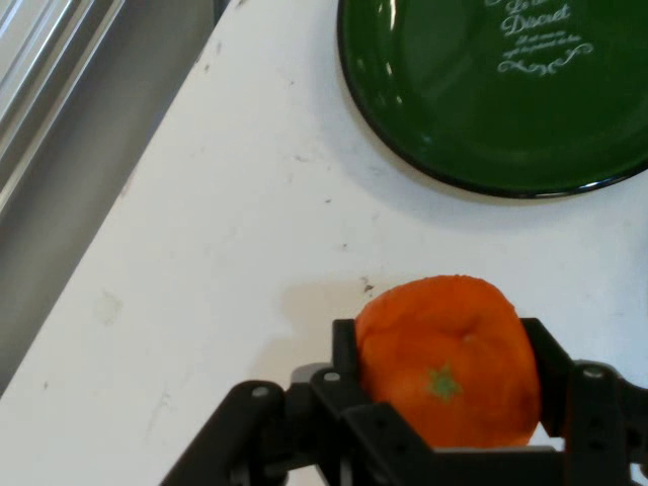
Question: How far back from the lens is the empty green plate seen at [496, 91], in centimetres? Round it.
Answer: The empty green plate seen at [496, 91] appears at a camera distance of 37 cm.

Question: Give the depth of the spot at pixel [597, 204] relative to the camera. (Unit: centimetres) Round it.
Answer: Looking through the camera, the spot at pixel [597, 204] is about 35 cm away.

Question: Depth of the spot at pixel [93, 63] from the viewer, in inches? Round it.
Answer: In this image, the depth of the spot at pixel [93, 63] is roughly 20 in.

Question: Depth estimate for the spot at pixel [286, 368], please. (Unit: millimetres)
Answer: The depth of the spot at pixel [286, 368] is 380 mm.

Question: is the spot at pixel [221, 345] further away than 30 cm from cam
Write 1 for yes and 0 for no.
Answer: 1

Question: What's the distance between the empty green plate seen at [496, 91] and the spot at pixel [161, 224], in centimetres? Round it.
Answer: The 3D distance between the empty green plate seen at [496, 91] and the spot at pixel [161, 224] comes to 23 cm.

